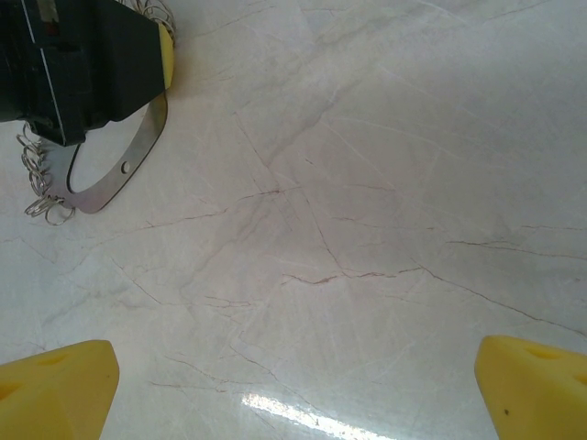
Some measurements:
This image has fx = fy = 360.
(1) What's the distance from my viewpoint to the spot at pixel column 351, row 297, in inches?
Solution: Estimated at 6.7 in.
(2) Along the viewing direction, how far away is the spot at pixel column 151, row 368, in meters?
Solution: It's about 0.224 m away.
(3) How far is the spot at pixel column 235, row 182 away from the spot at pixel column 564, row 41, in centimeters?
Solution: I get 16.2 cm.
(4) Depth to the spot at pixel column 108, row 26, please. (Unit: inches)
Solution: Roughly 6.8 in from the viewpoint.
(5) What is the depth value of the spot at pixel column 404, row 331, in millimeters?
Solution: Close to 156 mm.
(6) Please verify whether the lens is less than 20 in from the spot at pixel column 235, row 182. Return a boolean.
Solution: true
